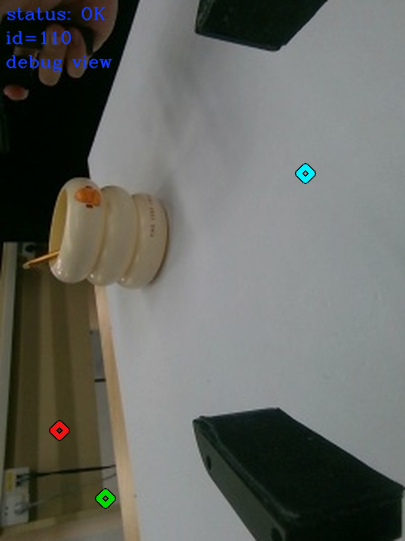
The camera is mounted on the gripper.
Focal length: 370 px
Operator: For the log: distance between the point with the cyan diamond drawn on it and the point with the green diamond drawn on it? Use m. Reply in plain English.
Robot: My estimate is 1.562 metres.
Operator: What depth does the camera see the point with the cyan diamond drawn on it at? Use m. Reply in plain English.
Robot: I'd say 0.223 metres.
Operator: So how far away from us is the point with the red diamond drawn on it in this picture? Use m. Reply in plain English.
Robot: Maybe 1.471 metres.
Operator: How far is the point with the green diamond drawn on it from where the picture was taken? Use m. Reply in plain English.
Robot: 1.400 metres from the camera.
